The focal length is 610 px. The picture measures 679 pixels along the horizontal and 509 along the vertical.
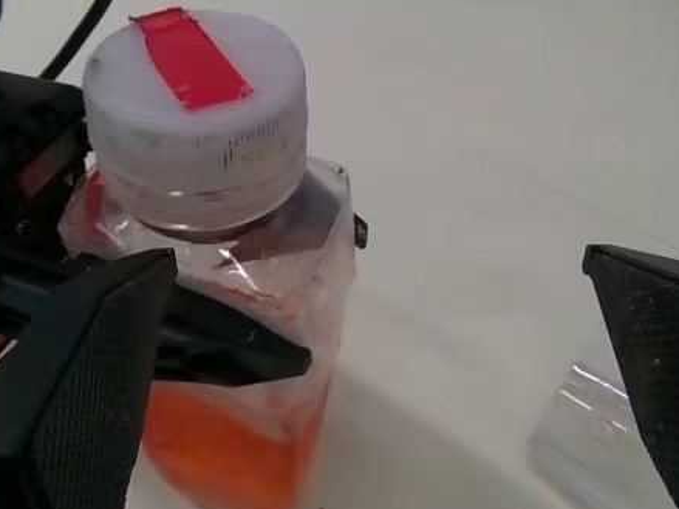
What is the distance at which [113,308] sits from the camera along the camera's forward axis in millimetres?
76

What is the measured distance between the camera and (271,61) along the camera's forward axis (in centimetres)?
10.8

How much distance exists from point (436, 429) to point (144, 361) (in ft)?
0.611

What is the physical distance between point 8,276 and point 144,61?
5.7 cm

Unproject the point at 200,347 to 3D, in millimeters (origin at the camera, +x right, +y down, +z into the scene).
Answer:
(-27, 18, 119)

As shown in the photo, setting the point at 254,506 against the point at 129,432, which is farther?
the point at 254,506

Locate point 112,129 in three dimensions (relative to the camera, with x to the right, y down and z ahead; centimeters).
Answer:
(-4.0, -2.2, 10.4)

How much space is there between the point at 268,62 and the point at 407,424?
0.181m

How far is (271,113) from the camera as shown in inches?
3.92

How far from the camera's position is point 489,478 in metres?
0.239

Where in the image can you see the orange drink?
[240,433]

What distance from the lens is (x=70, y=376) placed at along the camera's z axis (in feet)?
0.210

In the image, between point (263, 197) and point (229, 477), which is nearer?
point (263, 197)

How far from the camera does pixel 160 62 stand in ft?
0.356

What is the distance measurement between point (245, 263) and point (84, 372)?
0.184 feet

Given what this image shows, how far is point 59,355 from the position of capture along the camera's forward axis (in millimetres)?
66

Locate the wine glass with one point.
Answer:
(600, 433)

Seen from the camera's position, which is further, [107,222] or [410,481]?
[410,481]

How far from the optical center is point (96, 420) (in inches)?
2.76
